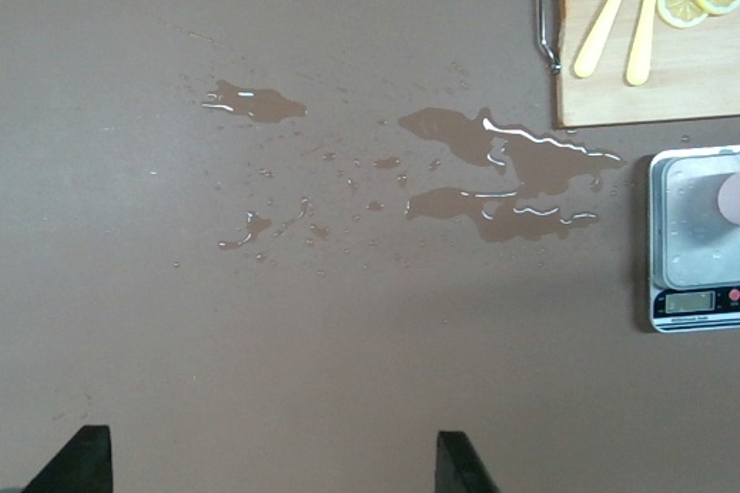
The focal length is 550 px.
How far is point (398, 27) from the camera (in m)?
0.599
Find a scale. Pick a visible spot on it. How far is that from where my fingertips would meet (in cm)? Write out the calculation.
Where the fingertips would meet: at (274, 461), depth: about 16.4 cm
Scale: at (706, 257), depth: about 59.2 cm
Ahead = object depth - fingertip depth = 59.2 - 16.4 = 42.8 cm
Right of the fingertips: about 43.9 cm
Down from the fingertips: about -5.7 cm
Total distance = sqrt(ahead^2 + right^2 + down^2) = sqrt(42.8^2 + 43.9^2 + (-5.7)^2) = 61.6 cm
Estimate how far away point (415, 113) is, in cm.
61.1
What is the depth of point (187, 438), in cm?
65.5
